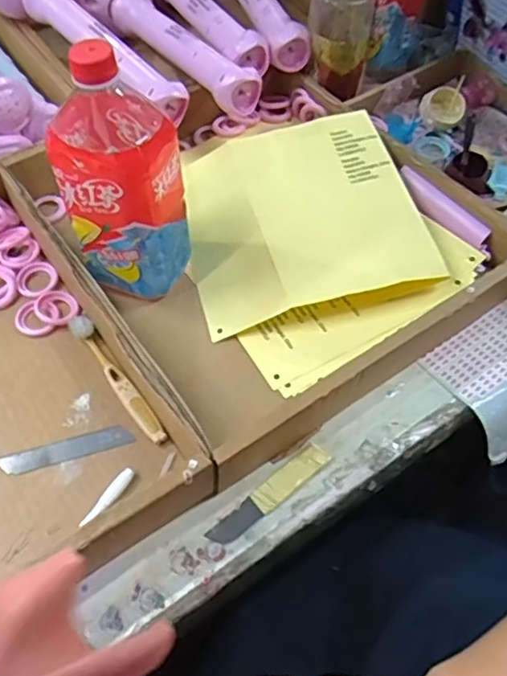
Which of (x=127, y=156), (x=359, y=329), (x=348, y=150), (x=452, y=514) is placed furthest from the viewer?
(x=452, y=514)

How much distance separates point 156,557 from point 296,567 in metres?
0.168

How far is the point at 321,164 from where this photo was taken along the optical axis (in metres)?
0.595

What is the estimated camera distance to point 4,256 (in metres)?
0.558

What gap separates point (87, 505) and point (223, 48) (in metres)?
0.483

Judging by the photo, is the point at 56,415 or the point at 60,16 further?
the point at 60,16

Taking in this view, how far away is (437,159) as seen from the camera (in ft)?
2.157

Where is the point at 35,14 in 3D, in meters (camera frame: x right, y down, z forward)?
(-0.246, -0.367, 0.665)

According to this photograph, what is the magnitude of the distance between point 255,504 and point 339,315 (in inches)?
7.17

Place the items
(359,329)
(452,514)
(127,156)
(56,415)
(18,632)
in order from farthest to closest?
(452,514) → (359,329) → (56,415) → (127,156) → (18,632)

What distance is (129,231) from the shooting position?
0.467m

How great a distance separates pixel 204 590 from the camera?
419 millimetres

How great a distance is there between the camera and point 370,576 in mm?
547

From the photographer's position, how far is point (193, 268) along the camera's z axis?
564mm

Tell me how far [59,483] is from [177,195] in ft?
0.777

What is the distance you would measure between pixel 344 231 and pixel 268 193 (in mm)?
78

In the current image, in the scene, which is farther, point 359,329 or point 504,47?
point 504,47

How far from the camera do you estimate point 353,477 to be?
0.469 metres

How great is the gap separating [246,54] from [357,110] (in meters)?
0.132

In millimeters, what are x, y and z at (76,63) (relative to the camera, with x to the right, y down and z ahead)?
(-113, -176, 380)

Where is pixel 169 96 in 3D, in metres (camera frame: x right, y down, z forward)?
(-0.083, -0.237, 0.588)

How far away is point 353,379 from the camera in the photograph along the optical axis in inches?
17.83

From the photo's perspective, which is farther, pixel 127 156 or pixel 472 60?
pixel 472 60
